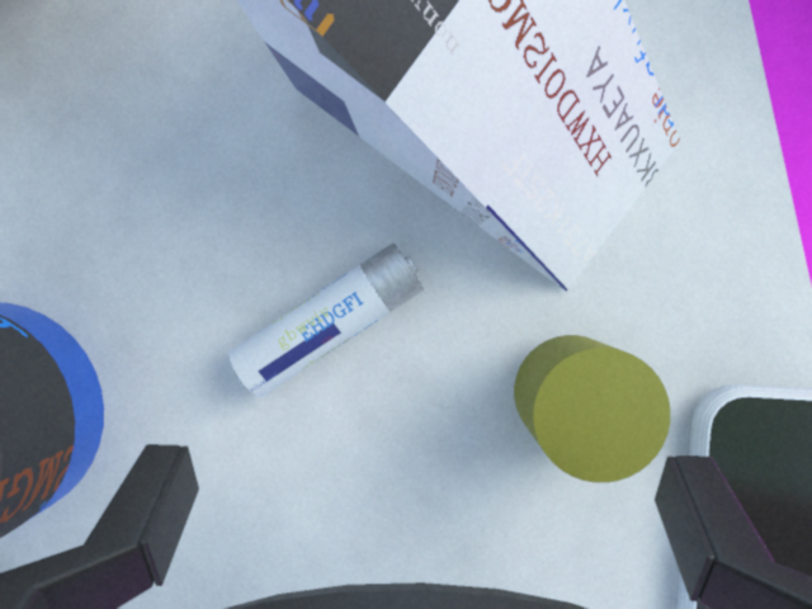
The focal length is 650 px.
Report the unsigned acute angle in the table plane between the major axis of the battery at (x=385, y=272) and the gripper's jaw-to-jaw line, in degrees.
34°

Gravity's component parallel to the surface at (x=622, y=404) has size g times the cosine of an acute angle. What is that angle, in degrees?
90°

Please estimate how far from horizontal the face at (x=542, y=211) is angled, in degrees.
49°

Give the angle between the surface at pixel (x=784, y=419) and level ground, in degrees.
0°

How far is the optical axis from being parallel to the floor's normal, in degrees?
3°

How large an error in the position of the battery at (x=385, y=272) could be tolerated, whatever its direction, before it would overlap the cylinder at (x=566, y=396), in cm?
3.2 cm

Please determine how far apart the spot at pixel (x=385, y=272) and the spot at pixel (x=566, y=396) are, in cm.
5.1 cm

